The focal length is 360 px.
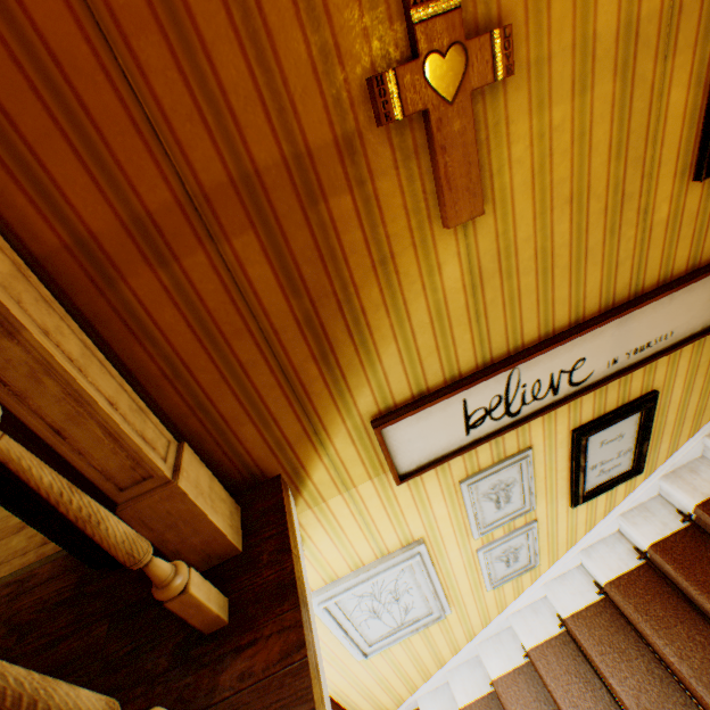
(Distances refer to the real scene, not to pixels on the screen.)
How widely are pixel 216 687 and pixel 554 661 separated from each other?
2.88 m

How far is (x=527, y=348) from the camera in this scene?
1.67m

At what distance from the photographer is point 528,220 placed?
1365mm

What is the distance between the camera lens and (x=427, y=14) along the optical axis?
946 mm

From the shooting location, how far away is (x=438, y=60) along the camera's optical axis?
39.5 inches

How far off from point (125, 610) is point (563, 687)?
3031 millimetres

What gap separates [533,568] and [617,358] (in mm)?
1773

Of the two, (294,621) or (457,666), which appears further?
(457,666)

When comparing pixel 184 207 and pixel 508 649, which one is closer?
pixel 184 207

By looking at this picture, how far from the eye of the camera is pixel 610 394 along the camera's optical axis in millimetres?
2029

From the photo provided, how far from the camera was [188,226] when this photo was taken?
1.05 meters

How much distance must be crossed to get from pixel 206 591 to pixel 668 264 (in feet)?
7.53

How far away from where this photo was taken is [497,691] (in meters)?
2.88

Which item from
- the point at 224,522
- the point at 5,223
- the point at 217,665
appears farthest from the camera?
the point at 224,522

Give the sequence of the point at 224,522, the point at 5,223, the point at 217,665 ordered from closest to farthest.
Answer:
the point at 5,223, the point at 217,665, the point at 224,522

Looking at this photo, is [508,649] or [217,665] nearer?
[217,665]

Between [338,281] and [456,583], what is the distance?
2383 mm

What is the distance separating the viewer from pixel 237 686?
1.02m

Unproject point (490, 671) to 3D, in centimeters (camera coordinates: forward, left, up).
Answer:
(299, -111, -258)

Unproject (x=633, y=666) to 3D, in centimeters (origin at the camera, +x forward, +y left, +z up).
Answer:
(243, -185, -207)

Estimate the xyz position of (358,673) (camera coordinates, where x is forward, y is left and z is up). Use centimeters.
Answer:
(278, -3, -242)

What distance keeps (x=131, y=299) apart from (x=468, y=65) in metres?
1.20

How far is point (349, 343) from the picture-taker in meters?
1.39
